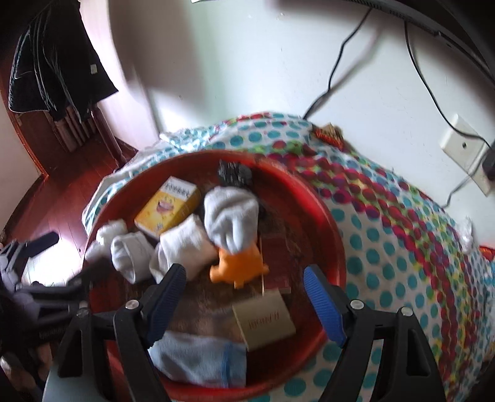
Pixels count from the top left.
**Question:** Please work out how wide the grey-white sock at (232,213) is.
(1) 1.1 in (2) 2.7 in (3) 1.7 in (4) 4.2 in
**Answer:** (3) 1.7 in

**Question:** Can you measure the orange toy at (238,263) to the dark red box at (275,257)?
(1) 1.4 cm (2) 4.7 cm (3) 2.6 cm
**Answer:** (2) 4.7 cm

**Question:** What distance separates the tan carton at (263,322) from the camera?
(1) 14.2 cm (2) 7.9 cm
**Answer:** (1) 14.2 cm

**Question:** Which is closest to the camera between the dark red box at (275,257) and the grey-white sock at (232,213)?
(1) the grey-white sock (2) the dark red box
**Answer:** (1) the grey-white sock

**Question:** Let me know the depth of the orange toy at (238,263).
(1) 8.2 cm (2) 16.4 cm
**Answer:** (2) 16.4 cm

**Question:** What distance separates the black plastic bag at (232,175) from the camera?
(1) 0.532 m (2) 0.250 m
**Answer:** (2) 0.250 m

